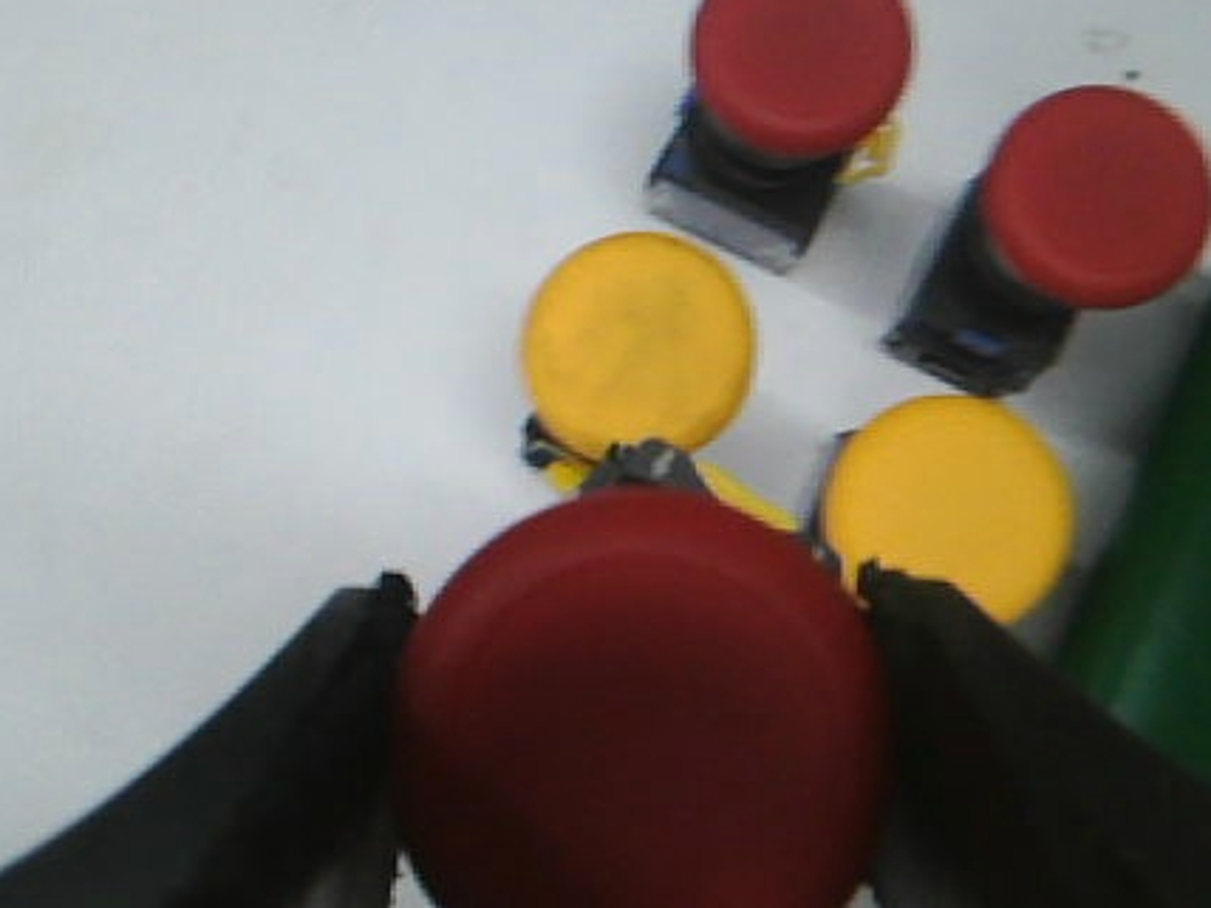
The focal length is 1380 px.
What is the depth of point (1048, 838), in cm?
8.3
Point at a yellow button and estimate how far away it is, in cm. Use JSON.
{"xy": [952, 490], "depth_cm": 21.5}
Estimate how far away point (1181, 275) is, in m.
0.226
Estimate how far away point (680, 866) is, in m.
0.105
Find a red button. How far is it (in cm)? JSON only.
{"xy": [643, 717], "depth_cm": 10.6}
